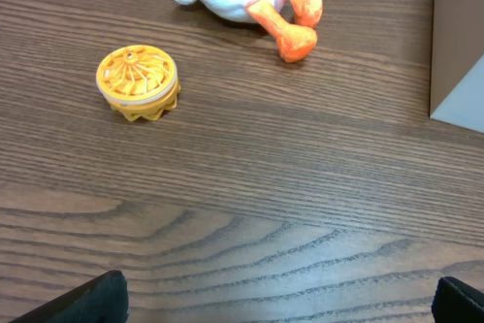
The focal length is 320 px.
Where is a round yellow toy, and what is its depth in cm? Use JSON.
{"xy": [138, 82], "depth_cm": 20.2}
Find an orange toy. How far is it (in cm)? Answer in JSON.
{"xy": [295, 35], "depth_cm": 23.7}
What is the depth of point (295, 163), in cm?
21.8
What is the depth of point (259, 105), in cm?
23.7
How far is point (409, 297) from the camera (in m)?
0.187
